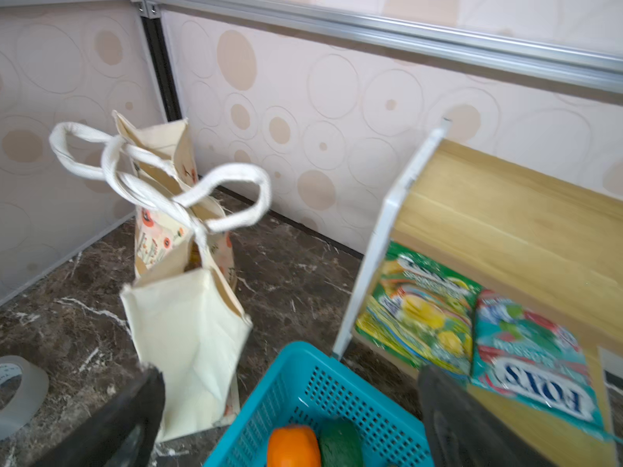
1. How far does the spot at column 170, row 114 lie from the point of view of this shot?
Depth: 68.1 centimeters.
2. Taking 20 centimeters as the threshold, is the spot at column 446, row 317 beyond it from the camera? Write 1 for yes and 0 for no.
1
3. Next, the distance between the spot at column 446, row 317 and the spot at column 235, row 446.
Just about 29.4 centimeters.
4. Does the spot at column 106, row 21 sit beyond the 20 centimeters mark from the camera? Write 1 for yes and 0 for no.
1
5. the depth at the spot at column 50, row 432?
About 34.9 centimeters from the camera.
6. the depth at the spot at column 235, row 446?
It's roughly 30.5 centimeters from the lens.
